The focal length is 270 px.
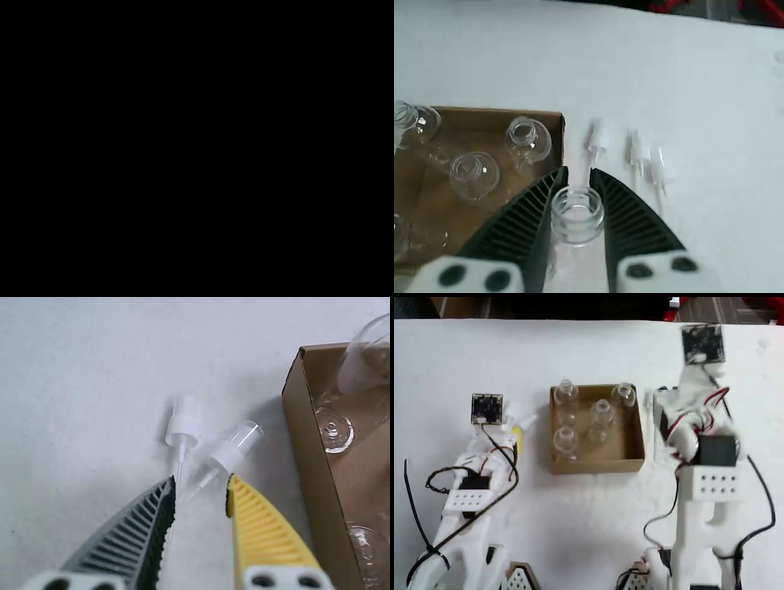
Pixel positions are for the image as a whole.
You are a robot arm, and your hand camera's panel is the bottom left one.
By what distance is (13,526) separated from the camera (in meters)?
0.208

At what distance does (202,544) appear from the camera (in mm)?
195

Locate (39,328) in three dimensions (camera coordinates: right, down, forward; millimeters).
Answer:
(-167, -124, 296)

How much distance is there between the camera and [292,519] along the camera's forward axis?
0.190 meters

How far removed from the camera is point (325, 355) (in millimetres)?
183

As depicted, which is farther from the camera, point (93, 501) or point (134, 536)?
point (93, 501)

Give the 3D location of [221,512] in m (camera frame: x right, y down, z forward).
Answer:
(0.018, 0.049, 0.200)

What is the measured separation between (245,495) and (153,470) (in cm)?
10.6

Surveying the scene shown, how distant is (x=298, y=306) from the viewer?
0.273m

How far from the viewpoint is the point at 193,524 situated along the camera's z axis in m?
0.201

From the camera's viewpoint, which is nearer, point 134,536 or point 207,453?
point 134,536

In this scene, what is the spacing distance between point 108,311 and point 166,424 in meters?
0.160

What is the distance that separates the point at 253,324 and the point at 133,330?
0.119 meters

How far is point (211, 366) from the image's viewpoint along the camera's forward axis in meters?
0.247

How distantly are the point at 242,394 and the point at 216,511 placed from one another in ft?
0.321

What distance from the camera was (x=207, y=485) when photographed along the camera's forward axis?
0.675ft

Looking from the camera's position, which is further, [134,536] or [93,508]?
[93,508]
